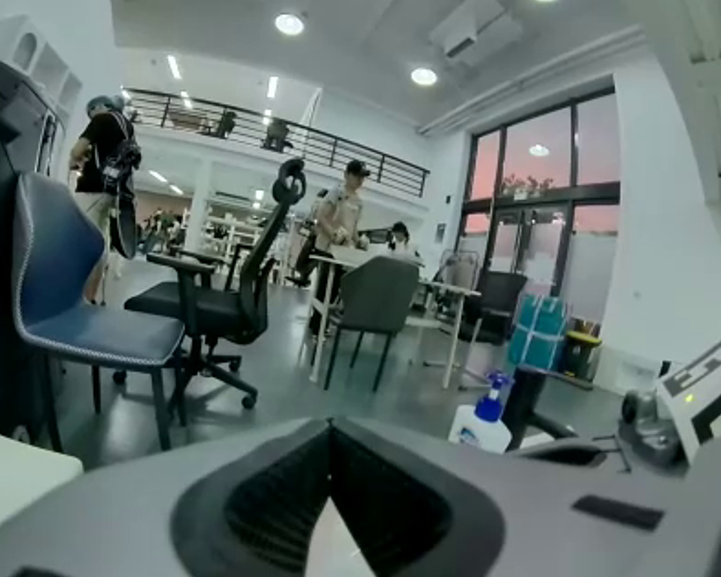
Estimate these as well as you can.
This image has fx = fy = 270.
need distance the point at (116, 184) to the point at (280, 83)
I need it in meters.
Answer: 5.21m
Along the viewing direction, how far away is the point at (412, 94)? I need it in meters.
Answer: 5.27m
If I'm looking through this camera, how far away is the point at (280, 83)? I need it in meters.
Answer: 4.88m
distance the point at (169, 171) and the point at (286, 253)
I need it in meters.
Answer: 3.05m
Depth reading at the point at (119, 193)? I need it in meters.
Answer: 1.30m
How far is the point at (119, 193) to the point at (412, 94)? I need it in meters.
Answer: 6.01m
